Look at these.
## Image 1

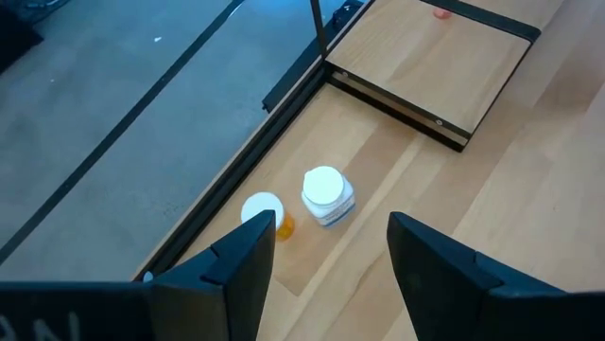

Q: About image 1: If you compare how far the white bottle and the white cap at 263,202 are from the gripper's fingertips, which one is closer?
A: The white bottle
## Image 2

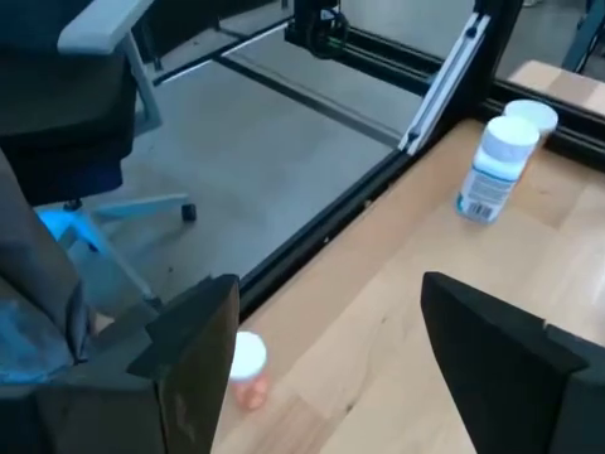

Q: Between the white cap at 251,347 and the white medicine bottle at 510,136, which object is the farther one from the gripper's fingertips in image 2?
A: The white medicine bottle
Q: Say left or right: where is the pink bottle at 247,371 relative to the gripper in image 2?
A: Left
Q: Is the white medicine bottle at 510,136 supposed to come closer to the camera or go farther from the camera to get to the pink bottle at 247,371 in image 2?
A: Closer
